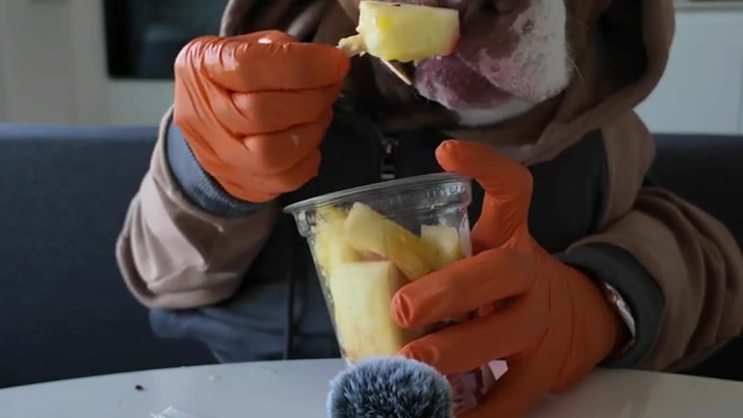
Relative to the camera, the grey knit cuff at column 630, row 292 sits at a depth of 850 mm.
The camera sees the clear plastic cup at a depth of 690 mm.
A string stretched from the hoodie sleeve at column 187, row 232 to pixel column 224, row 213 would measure 45 mm.
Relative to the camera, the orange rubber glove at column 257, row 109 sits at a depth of 727 mm.
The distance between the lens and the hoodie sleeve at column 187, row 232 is 888 mm.
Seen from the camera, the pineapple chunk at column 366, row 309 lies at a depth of 693 mm.
